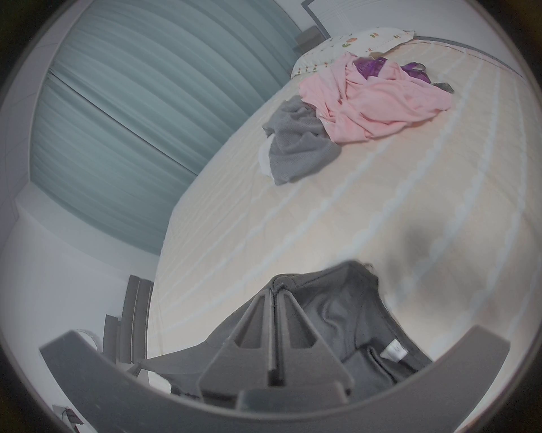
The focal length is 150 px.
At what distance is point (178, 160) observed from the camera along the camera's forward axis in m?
1.242

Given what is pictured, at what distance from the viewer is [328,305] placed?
0.473 feet

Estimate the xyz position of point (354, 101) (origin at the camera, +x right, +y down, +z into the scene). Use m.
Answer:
(0.143, -0.195, 0.189)

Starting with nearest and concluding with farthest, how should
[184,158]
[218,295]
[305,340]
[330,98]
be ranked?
[305,340] → [330,98] → [218,295] → [184,158]

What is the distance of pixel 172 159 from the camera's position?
121.9 cm

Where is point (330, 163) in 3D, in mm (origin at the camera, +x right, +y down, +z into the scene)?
(110, -97, 250)

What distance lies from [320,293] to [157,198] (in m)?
1.904

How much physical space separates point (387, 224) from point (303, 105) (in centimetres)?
27.6

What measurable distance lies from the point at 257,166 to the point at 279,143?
17.7 cm

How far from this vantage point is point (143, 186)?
129.2cm

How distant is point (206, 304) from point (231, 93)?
1.450m

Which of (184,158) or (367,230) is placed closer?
(367,230)

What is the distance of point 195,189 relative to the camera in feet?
2.996

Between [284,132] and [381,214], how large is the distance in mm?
215

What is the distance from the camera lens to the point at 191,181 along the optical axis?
142.3 centimetres

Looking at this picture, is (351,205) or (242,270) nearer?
(351,205)

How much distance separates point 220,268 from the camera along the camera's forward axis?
32.3 centimetres

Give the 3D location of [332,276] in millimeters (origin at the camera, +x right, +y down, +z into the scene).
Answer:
(70, 69, 151)

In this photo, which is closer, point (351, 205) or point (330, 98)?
point (351, 205)

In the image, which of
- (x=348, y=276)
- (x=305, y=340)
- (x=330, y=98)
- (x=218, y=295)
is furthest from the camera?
(x=218, y=295)

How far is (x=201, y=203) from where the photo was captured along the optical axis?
26.00 inches

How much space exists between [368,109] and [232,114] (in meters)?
1.288

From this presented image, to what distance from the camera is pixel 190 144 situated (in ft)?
3.886
